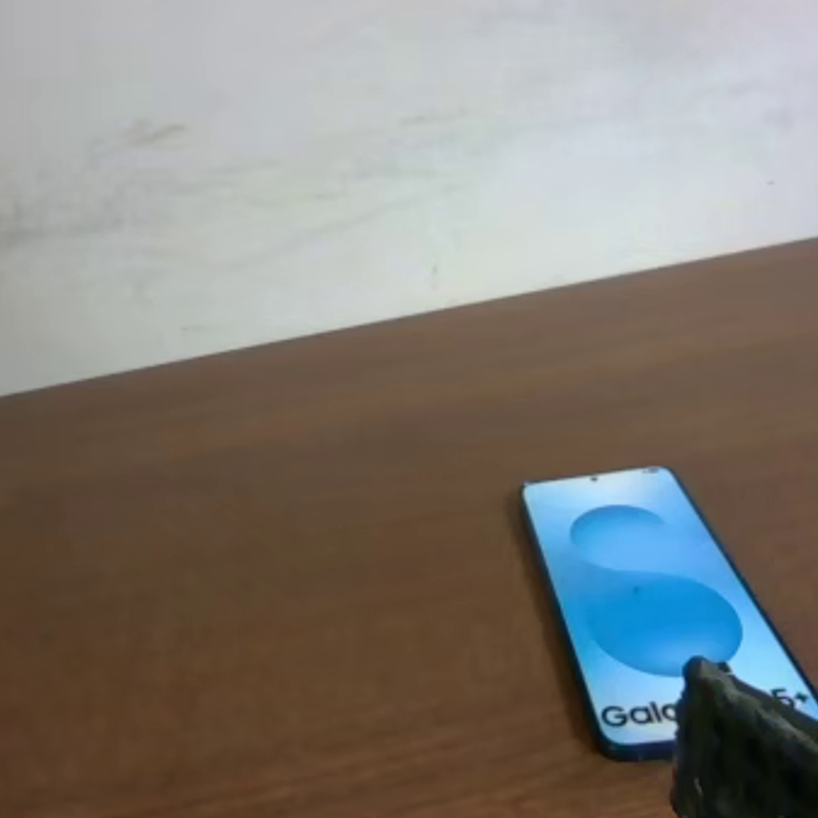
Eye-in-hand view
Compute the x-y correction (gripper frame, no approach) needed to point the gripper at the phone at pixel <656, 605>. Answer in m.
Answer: Go 0.140 meters right and 0.127 meters down.
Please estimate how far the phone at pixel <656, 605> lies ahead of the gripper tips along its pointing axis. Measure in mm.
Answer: The phone at pixel <656, 605>: 183 millimeters.
